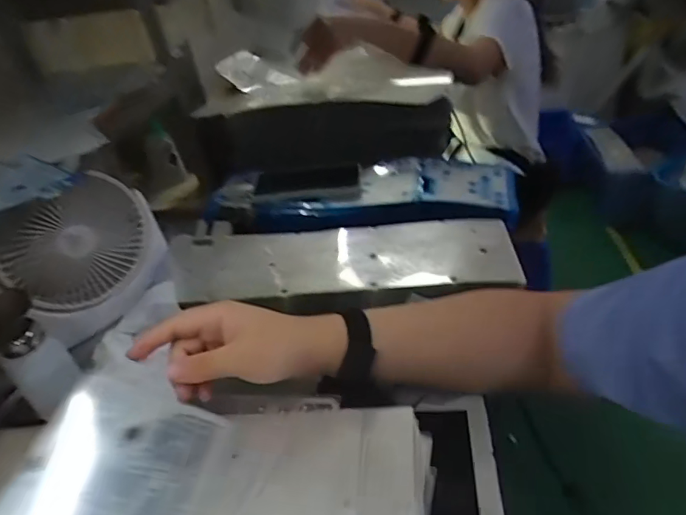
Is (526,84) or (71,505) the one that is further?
(526,84)

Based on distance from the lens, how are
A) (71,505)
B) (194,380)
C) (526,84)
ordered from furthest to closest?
(526,84) > (194,380) > (71,505)

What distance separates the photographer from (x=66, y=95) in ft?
2.616

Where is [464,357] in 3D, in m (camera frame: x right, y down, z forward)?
(0.107, 0.088, 0.427)

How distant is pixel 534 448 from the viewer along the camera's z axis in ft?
1.879

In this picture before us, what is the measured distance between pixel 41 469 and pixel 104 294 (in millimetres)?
318

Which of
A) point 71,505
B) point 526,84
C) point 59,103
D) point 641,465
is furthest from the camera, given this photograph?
point 526,84

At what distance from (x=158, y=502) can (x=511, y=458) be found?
0.415 m

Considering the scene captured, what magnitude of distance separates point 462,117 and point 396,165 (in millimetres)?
541

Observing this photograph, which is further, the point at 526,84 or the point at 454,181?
the point at 526,84

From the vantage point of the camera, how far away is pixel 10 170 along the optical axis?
15.79 inches

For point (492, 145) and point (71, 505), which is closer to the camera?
point (71, 505)

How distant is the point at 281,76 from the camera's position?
970 millimetres

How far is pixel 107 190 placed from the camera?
58.5cm

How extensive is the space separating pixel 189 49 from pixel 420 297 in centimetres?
116.4

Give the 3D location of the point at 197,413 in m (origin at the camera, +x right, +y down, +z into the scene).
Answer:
(-0.114, 0.122, 0.382)

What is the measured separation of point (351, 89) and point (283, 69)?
20.7 cm

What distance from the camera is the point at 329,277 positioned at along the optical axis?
567 mm

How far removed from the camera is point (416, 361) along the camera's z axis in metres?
0.426

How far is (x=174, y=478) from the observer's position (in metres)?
0.349

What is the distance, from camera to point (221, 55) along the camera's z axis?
1.212 m

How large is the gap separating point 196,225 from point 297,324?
1.114ft

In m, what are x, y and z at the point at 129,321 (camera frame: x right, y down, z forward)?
(-0.265, 0.079, 0.602)
